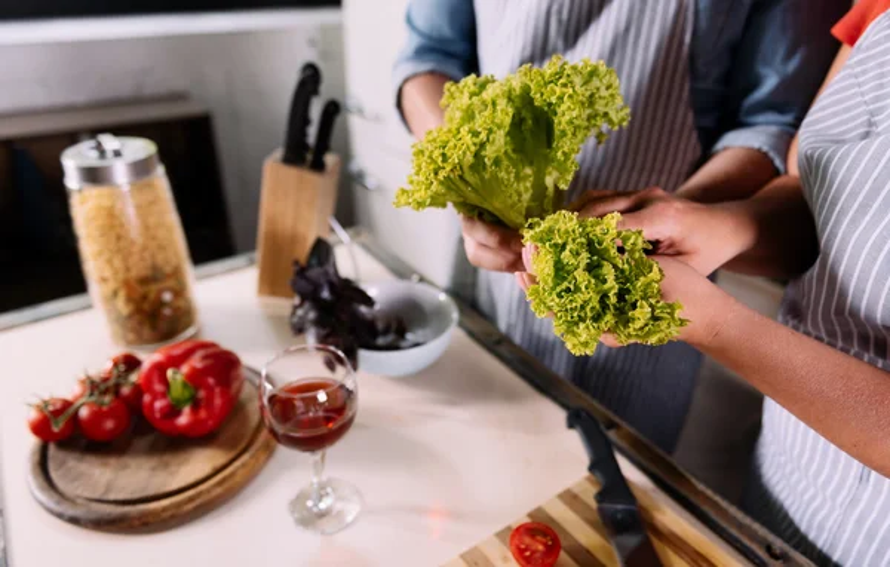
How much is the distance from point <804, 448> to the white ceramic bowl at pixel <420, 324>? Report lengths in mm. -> ~442 mm
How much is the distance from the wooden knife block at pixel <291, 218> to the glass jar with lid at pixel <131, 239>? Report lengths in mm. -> ~201 mm
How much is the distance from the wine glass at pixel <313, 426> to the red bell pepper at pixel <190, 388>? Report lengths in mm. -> ~157 mm
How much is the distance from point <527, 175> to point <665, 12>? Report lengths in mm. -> ~298 mm
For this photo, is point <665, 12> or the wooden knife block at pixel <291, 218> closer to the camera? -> point <665, 12>
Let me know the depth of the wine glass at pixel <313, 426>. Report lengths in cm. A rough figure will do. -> ~84 cm
